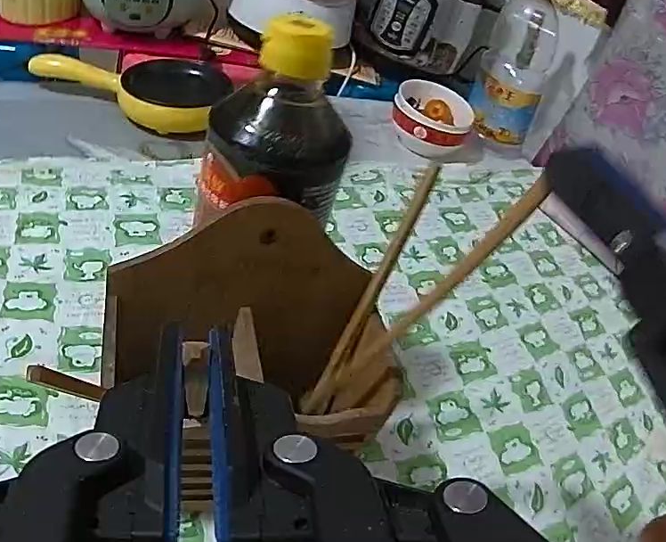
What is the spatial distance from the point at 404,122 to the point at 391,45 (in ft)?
0.855

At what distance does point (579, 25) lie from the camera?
0.817m

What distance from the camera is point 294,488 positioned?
7.7 centimetres

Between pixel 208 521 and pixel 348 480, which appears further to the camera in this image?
pixel 208 521

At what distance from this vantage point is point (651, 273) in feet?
0.393

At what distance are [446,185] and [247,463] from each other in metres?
0.662

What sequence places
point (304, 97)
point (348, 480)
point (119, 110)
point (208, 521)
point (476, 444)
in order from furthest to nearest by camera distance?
point (119, 110), point (476, 444), point (208, 521), point (304, 97), point (348, 480)

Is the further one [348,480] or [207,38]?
[207,38]

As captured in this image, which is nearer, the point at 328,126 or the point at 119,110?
the point at 328,126

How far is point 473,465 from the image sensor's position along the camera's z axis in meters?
0.409

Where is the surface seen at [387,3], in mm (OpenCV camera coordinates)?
(115, -458, 879)

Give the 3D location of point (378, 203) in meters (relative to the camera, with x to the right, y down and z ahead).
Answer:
(0.054, -0.076, 0.634)

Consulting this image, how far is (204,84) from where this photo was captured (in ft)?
2.219

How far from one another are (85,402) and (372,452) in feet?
0.687

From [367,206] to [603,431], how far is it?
0.357 metres

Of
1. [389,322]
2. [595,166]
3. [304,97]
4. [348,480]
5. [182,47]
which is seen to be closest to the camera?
[348,480]

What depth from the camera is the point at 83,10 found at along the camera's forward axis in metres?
0.831

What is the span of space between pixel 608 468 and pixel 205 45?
0.846 m

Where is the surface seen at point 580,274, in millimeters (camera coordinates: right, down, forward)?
(319, 12, 649)

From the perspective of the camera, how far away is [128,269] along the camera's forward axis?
0.806 ft

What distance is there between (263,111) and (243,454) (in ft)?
0.655

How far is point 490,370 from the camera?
1.600 feet

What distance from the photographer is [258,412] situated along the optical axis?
3.68 inches
